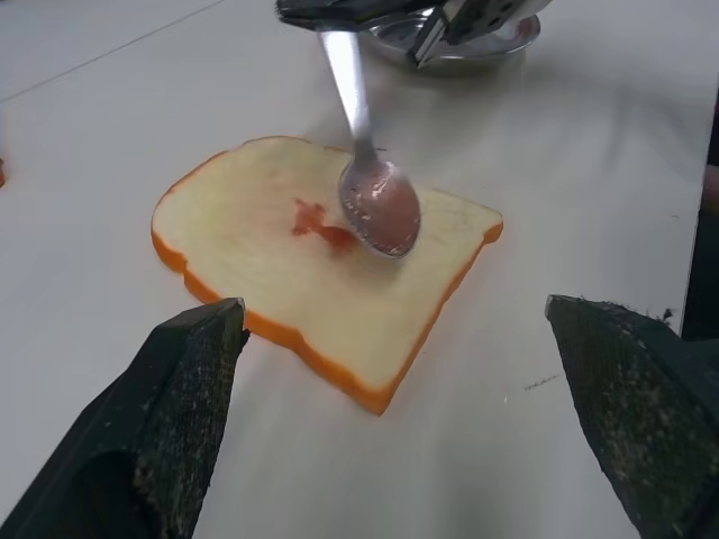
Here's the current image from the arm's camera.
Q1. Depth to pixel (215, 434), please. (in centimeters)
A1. 8.1cm.

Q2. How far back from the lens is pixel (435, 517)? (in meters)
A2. 0.132m.

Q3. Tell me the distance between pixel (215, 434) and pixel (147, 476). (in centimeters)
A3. 2.4cm.

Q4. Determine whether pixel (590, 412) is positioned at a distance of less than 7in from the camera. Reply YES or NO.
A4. YES.

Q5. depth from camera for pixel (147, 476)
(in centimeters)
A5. 5.7cm.

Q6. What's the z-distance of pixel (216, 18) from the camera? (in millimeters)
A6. 360mm.

